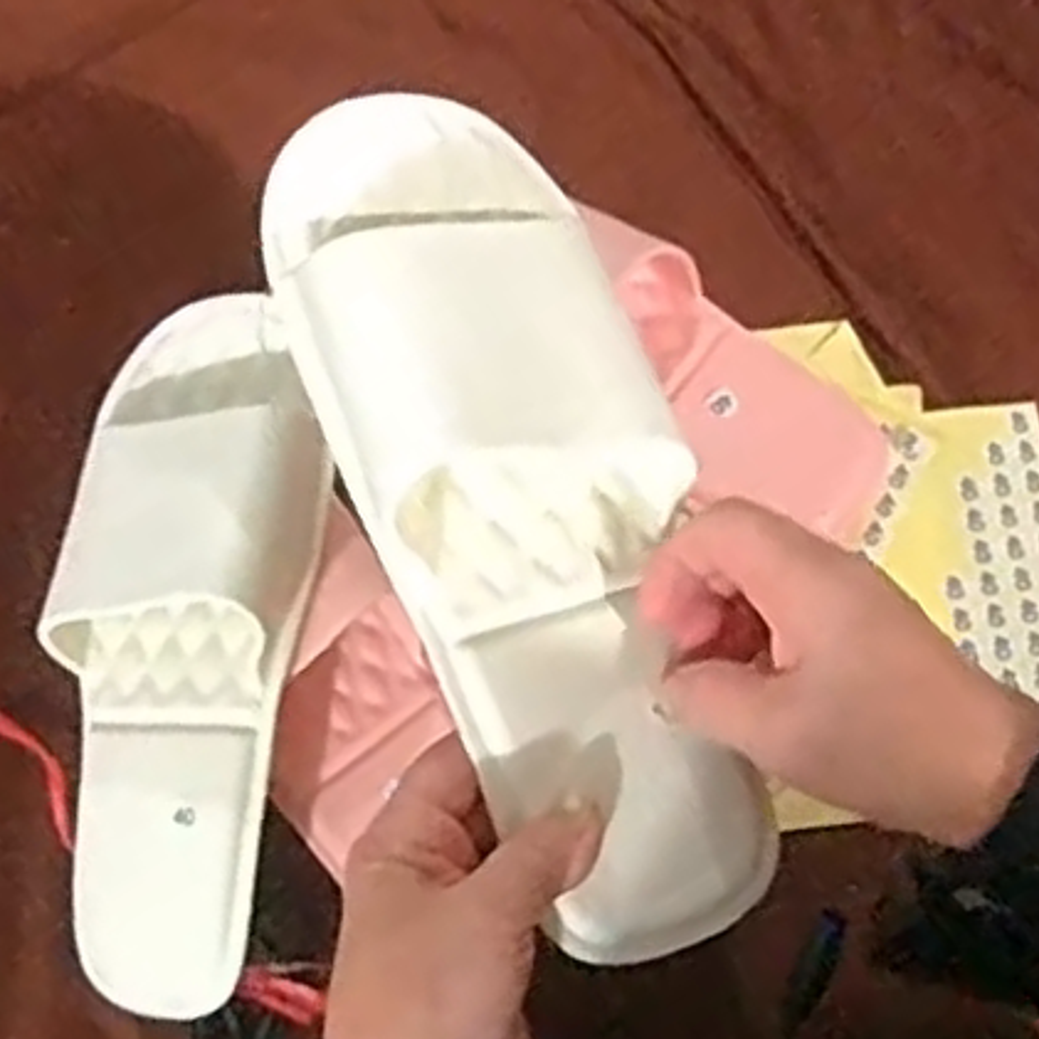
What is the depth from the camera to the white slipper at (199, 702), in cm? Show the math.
Opposite edges: (248, 292), (109, 1004)
Actual size across the view ≈ 28.0 cm
Size in pixels = sqrt((248 - 109)^2 + (1004 - 292)^2) = 725 px
Focal length ≈ 1390 px
Distance from the camera = focal length * actual size / size in pixels = 1390 * 28.0 / 725 = 53.7 cm
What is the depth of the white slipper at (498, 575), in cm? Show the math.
Opposite edges: (344, 98), (723, 932)
Actual size across the view ≈ 28.0 cm
Size in pixels = sqrt((723 - 344)^2 + (932 - 98)^2) = 916 px
Distance from the camera = focal length * actual size / size in pixels = 1390 * 28.0 / 916 = 42.5 cm
